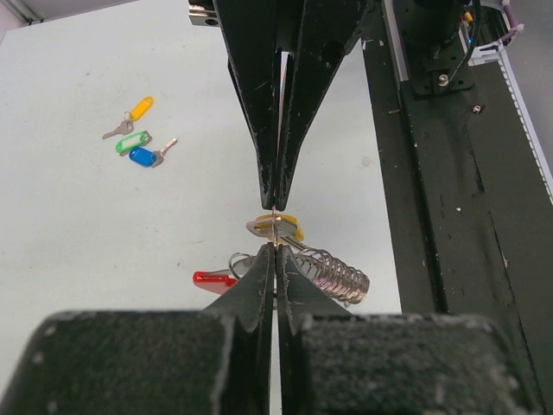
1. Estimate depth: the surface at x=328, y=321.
Approximately 0.034 m.
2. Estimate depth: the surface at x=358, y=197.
Approximately 0.390 m.
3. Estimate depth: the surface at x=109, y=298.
Approximately 0.408 m.
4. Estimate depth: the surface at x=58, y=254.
Approximately 0.450 m.
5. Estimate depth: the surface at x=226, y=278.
Approximately 0.196 m.
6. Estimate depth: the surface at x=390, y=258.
Approximately 0.356 m.
